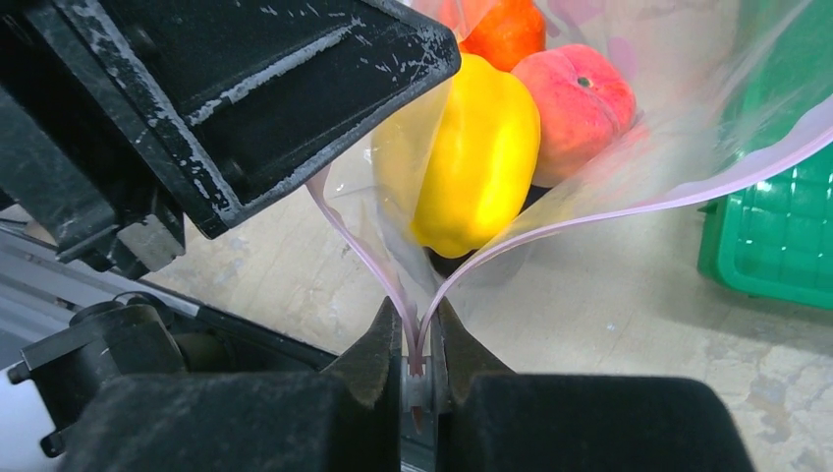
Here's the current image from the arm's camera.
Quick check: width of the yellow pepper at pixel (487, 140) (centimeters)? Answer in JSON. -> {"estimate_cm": 4.6}
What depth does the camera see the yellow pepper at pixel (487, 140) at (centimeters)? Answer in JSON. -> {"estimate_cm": 17.6}
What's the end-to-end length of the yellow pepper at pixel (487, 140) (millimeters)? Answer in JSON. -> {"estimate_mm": 84}
